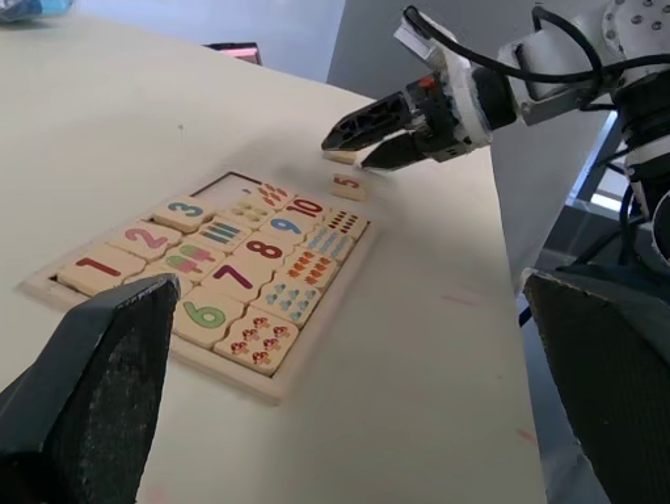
Prompt: Range to pixel (28, 239)? Answer in a sentence.
Response: Pixel (28, 239) sits about 24.6 cm away.

Prompt: What depth does the camera see pixel (100, 188) at? Answer in a sentence.
Response: I'd estimate 31.0 cm.

Prompt: Pick the farther one: pixel (37, 30) or pixel (282, 475). Tell me briefly.
Response: Probably pixel (37, 30).

Prompt: Which is nearer to us in this shot, pixel (479, 127) or pixel (85, 210)? Answer in a sentence.
Response: Pixel (85, 210) is closer to the camera.

